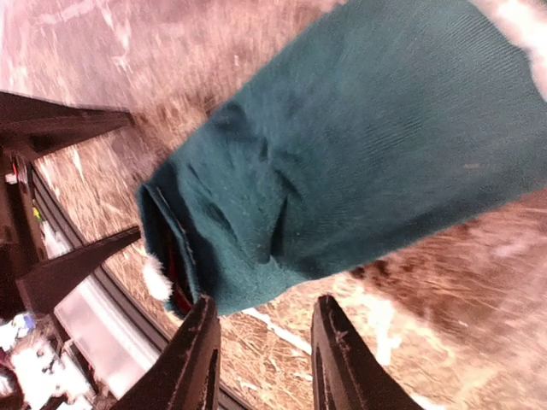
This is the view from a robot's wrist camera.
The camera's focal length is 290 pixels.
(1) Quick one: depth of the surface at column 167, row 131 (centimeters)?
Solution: About 13.5cm
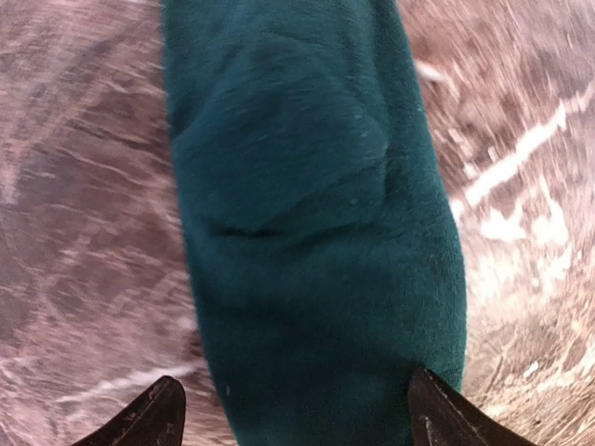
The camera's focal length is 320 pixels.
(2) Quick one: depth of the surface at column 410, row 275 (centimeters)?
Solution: About 9.0cm
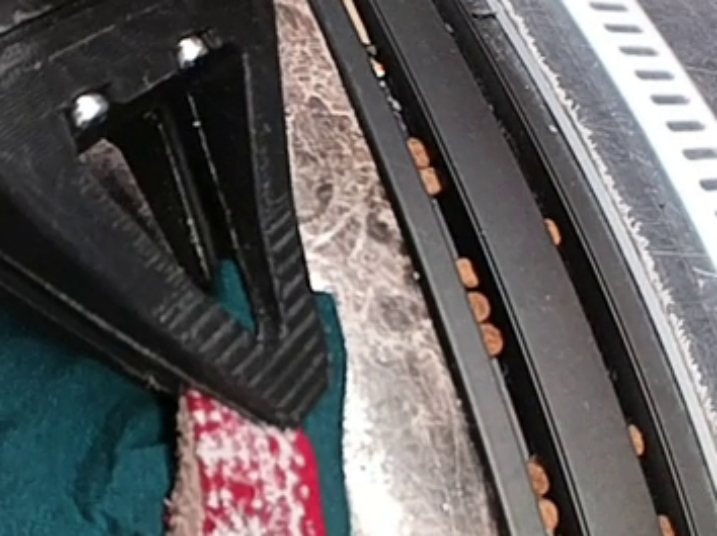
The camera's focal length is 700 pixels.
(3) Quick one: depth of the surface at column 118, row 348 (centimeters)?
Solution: About 10.7cm
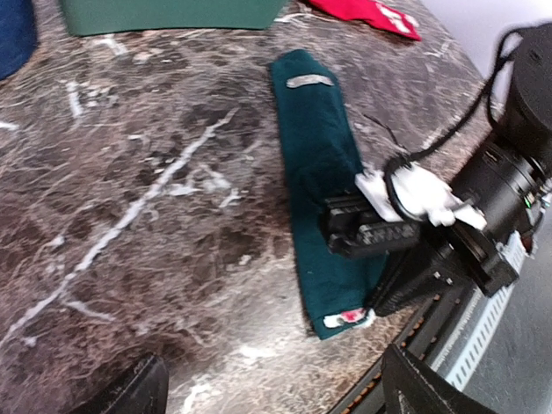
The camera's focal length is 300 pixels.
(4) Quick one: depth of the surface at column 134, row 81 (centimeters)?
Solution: About 21.6cm
